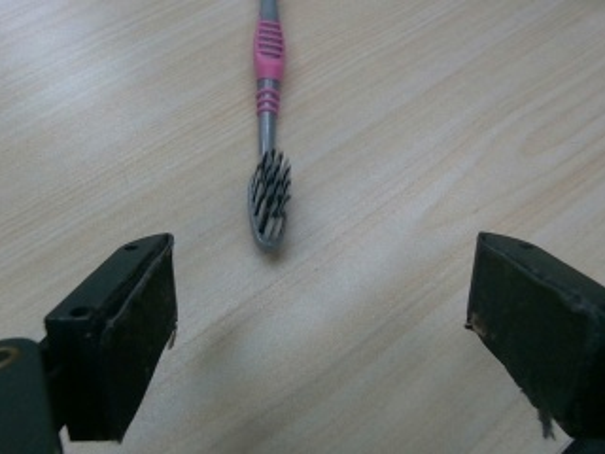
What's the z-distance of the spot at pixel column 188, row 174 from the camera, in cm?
approximately 14.8 centimeters

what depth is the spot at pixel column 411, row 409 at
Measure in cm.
approximately 11.1 centimeters

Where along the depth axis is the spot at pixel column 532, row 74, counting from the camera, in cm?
approximately 16.7 centimeters

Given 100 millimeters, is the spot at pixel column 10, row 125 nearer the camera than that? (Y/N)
N

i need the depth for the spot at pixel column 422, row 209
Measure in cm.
approximately 14.0 centimeters

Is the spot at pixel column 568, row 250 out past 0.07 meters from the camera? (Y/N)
Y

